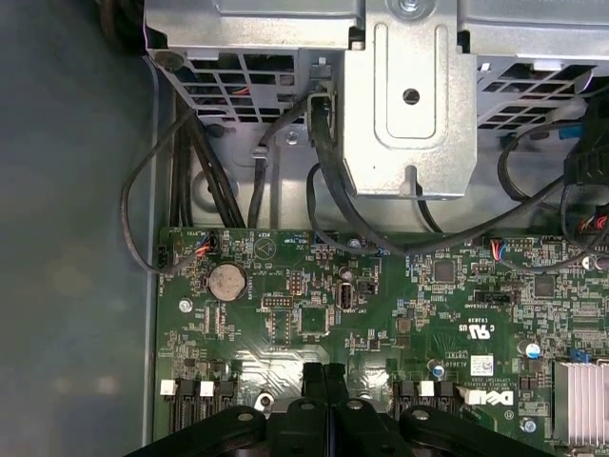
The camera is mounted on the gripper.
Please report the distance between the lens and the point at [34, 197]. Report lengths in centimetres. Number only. 11.4
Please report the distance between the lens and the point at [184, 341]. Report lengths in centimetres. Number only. 21.2
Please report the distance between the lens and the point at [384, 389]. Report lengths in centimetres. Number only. 21.1
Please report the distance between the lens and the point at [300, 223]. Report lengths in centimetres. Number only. 22.8
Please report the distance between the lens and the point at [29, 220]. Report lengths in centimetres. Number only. 11.2
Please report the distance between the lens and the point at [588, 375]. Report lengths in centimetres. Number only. 20.4
